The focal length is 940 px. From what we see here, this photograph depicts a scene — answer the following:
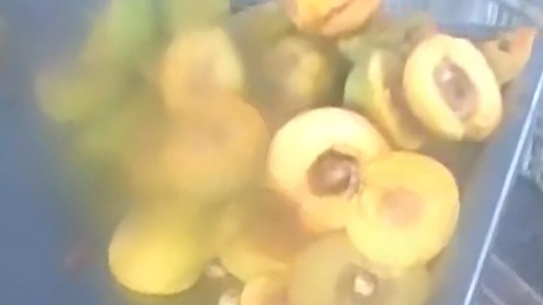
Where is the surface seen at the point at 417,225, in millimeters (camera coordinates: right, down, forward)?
(70, 35, 453)

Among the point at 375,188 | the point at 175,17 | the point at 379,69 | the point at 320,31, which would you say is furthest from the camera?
the point at 175,17

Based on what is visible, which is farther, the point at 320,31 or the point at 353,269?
the point at 320,31

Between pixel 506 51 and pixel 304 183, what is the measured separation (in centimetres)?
15.0

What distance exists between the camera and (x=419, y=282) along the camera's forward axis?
1.522ft

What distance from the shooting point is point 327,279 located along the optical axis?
0.486 meters

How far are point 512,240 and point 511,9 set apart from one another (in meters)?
0.272

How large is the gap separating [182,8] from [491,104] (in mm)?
227

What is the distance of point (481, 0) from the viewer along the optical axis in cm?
111.4

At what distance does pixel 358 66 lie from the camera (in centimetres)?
54.5

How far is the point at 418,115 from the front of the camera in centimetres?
52.4

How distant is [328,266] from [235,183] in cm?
7.0

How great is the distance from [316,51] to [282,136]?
82 millimetres

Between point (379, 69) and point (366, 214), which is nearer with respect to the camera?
point (366, 214)

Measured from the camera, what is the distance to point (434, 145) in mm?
520

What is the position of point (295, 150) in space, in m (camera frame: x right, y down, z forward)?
(0.013, -0.001, 0.501)

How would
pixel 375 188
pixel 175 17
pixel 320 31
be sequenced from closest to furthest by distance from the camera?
pixel 375 188 → pixel 320 31 → pixel 175 17

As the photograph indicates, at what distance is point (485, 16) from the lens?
1154 mm

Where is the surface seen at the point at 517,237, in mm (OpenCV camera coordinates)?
(288, 100, 1094)

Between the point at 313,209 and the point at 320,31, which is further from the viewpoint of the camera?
the point at 320,31

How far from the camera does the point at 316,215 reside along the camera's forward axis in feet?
1.642

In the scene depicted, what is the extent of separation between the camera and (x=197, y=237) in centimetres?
52.8
